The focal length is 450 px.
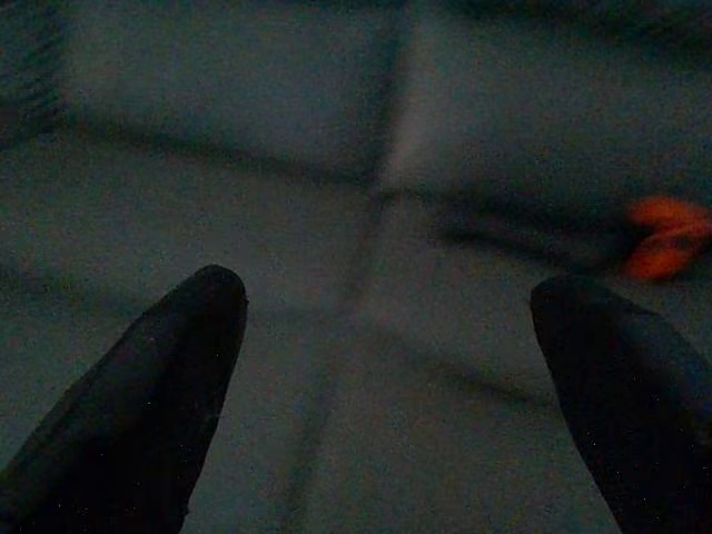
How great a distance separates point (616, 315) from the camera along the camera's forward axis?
75mm

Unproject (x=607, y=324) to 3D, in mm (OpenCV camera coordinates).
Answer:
(42, 10, 75)

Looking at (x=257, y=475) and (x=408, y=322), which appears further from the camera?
(x=408, y=322)

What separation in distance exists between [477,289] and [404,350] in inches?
5.51

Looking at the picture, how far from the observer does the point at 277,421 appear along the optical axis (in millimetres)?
383

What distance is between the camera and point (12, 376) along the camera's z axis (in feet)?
1.258

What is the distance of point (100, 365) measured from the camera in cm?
6.5

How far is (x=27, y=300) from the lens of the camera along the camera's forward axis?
0.450 meters

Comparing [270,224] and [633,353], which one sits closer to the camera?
[633,353]

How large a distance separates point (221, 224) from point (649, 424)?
0.564 metres

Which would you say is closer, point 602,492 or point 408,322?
point 602,492

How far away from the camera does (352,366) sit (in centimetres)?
43.8

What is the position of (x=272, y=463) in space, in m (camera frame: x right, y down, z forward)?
(-0.067, 0.160, 0.356)

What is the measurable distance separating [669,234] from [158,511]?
0.672 m

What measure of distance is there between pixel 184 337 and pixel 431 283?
0.490m

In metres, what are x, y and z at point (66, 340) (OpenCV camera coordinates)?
(-0.270, 0.074, 0.417)

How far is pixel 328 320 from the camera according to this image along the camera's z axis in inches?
18.94

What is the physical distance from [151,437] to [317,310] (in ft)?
1.416

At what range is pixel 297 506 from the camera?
333mm

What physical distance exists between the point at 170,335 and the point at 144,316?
0.037ft

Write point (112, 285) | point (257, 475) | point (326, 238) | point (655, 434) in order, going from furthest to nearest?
point (326, 238) > point (112, 285) > point (257, 475) > point (655, 434)

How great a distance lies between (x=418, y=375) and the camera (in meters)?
0.439

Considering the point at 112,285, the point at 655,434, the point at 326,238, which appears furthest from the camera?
the point at 326,238
